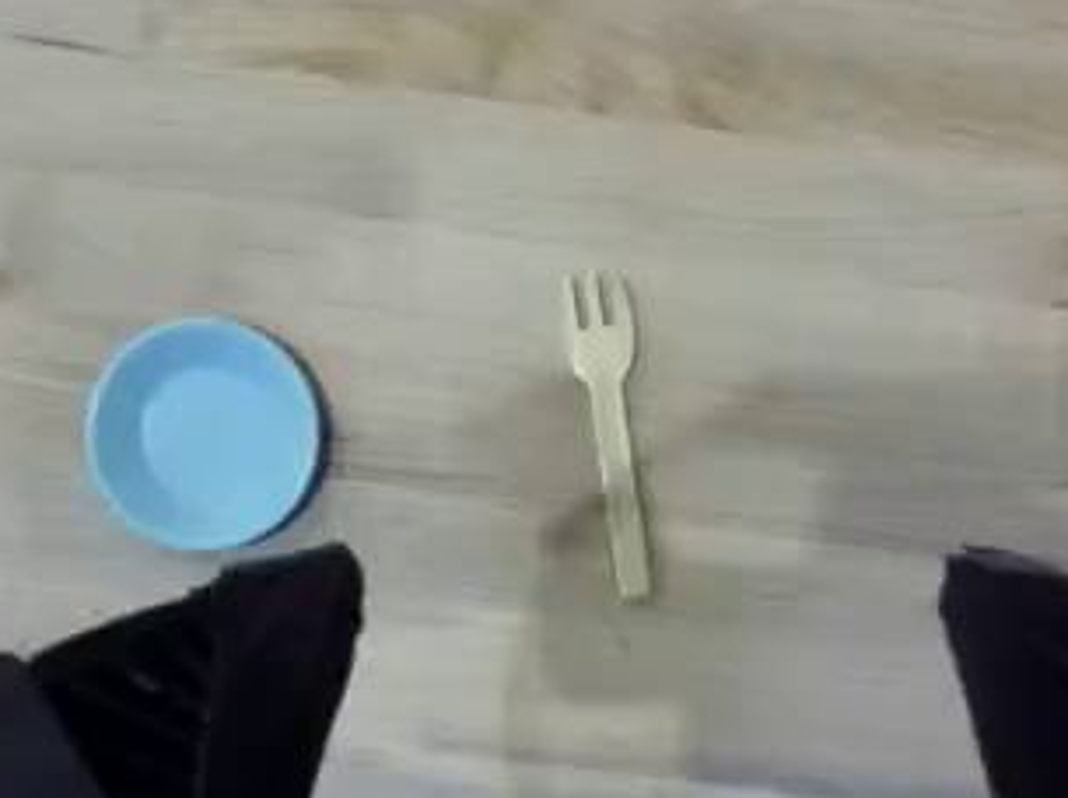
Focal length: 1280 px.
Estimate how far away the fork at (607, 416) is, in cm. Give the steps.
Real size ~ 11.2 cm
Opposite edges: (597, 273), (620, 598)
Size in pixels = sqrt((620 - 597)**2 + (598 - 273)**2) = 326 px
Depth = focal length * real size / size in pixels = 1280 * 11.2 / 326 = 44.0 cm
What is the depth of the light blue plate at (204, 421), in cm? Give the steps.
Real size ~ 7.9 cm
Opposite edges: (89, 434), (323, 434)
Size in pixels = 323 - 89 = 234 px
Depth = focal length * real size / size in pixels = 1280 * 7.9 / 234 = 43.2 cm
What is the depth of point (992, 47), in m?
0.44
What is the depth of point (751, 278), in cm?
44.2
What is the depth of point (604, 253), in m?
0.44
